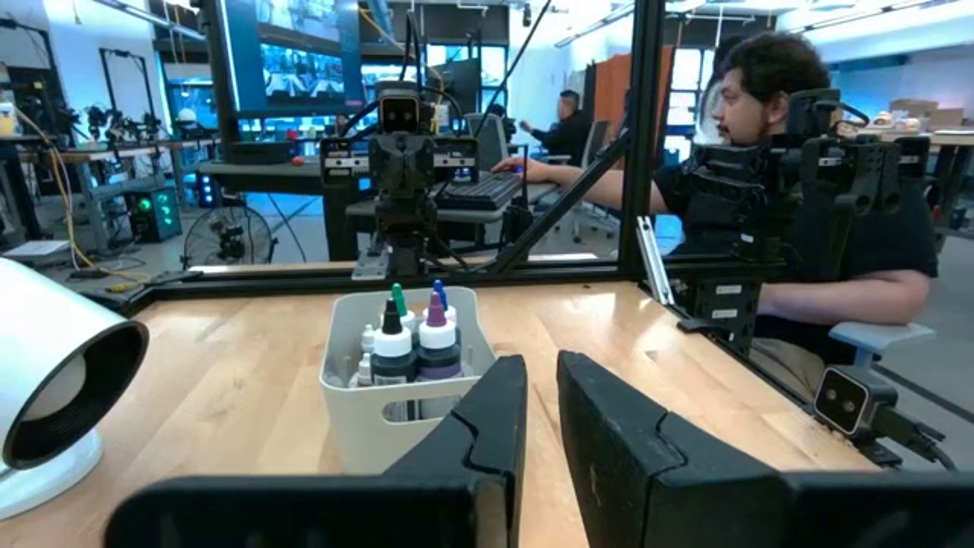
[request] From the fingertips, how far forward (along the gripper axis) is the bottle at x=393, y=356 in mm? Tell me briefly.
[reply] Around 232 mm forward.
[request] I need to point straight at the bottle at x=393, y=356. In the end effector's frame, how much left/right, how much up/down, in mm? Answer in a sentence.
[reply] Go 84 mm left and 126 mm down.
